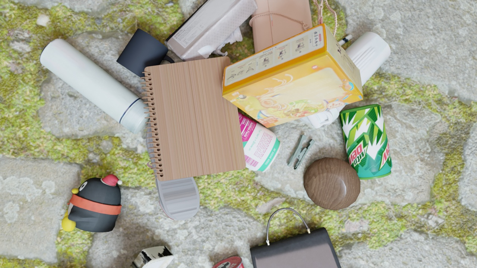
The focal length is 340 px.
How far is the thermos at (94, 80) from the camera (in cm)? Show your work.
Opposite edges: (45, 47), (146, 124)
True size across the view ≈ 25.2 cm
Size in the image = √((146 − 45)² + (124 − 47)²) = 127 px
Distance from the camera = focal length × true size ÷ size in the image = 340 × 25.2 ÷ 127 = 67.5 cm
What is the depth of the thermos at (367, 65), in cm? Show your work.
Opposite edges: (381, 37), (309, 122)
True size across the view ≈ 22.6 cm
Size in the image = √((381 − 309)² + (122 − 37)²) = 111 px
Distance from the camera = focal length × true size ÷ size in the image = 340 × 22.6 ÷ 111 = 69.2 cm
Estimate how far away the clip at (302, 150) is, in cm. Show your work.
Opposite edges: (305, 135), (289, 166)
True size across the view ≈ 7.4 cm
Size in the image = √((305 − 289)² + (166 − 135)²) = 35 px
Distance from the camera = focal length × true size ÷ size in the image = 340 × 7.4 ÷ 35 = 71.9 cm
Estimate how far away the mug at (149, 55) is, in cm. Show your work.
Opposite edges: (132, 35), (173, 63)
True size across the view ≈ 9.9 cm
Size in the image = √((173 − 132)² + (63 − 35)²) = 50 px
Distance from the camera = focal length × true size ÷ size in the image = 340 × 9.9 ÷ 50 = 67.3 cm
